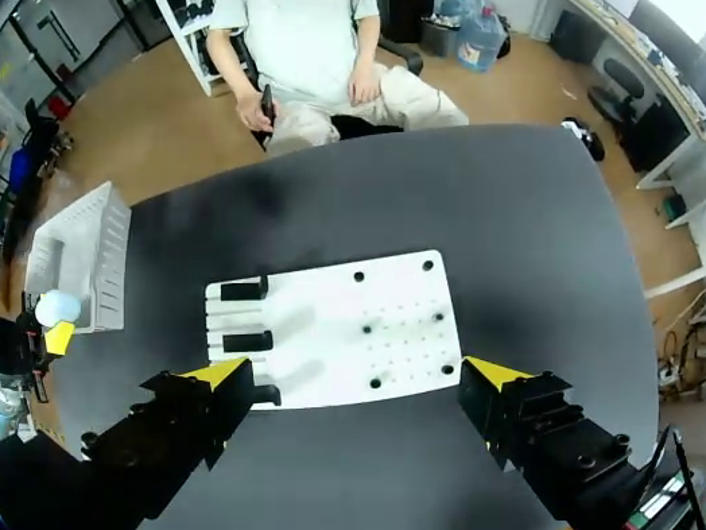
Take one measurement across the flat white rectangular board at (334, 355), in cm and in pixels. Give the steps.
Real span ≈ 16.0 cm
Edge pixels: (321, 267), (342, 405)
Span in the image = sqrt((342 - 321)^2 + (405 - 267)^2) = 140 px
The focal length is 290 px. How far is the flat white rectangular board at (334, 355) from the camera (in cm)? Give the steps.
Depth = focal length * real span / span in the image = 290 * 16.0 / 140 = 33.1 cm
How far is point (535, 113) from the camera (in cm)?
138.2
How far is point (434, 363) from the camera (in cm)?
29.8
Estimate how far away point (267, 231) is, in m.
0.358
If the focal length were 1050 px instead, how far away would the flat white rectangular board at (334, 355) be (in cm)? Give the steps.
Depth = focal length * real span / span in the image = 1050 * 16.0 / 140 = 120.0 cm
